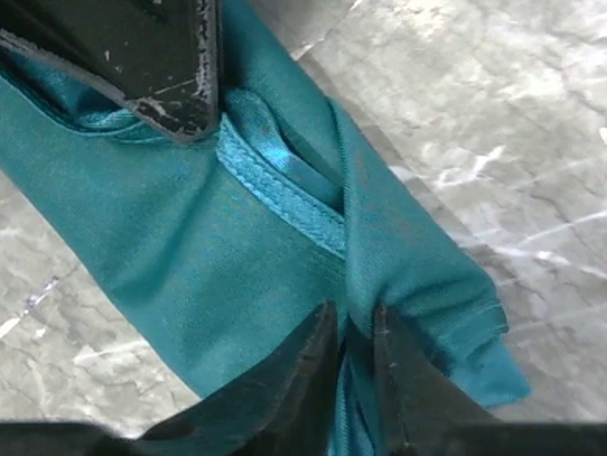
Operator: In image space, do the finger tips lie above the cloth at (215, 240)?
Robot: No.
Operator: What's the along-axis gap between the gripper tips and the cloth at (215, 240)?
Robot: Approximately 2.3cm.
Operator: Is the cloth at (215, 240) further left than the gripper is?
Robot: Yes.
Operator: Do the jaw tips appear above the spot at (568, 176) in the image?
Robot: No.
